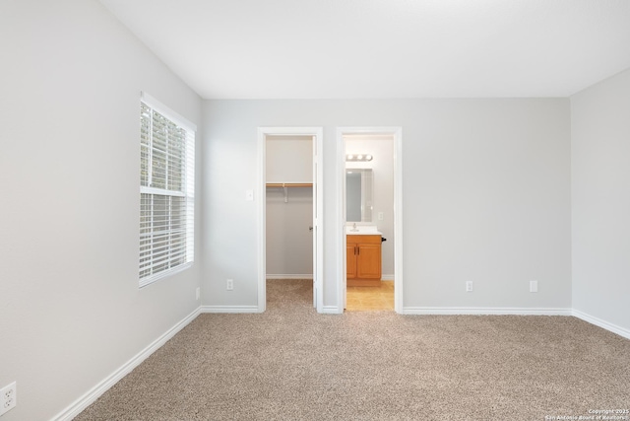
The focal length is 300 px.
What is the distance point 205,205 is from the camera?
3518mm

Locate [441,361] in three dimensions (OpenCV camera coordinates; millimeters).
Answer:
(985, 1173, 2367)

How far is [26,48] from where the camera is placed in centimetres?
144

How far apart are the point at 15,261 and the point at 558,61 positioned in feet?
13.1

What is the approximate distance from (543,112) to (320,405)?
377 cm

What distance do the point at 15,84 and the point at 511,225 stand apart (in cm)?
421

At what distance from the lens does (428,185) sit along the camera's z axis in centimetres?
348

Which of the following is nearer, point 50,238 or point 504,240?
point 50,238

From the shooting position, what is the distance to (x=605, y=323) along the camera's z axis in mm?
3006

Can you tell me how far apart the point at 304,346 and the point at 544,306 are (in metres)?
2.80

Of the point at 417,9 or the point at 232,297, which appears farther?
the point at 232,297

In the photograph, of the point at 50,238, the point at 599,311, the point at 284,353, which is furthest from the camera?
the point at 599,311

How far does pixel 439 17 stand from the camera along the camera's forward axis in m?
2.00

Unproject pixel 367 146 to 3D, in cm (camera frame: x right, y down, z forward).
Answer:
(90, -109, 520)

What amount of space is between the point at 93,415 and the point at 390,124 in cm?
351

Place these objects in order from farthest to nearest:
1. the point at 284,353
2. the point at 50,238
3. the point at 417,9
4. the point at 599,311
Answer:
the point at 599,311 → the point at 284,353 → the point at 417,9 → the point at 50,238

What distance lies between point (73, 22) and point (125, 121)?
24.7 inches

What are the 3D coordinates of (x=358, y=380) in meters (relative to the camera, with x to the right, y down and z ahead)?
(0.30, 1.17, 2.10)

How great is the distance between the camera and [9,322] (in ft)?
4.51

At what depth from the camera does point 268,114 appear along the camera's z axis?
138 inches

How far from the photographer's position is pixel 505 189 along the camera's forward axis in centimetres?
344

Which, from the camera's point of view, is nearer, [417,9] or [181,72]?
[417,9]

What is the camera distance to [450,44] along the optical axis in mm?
2352
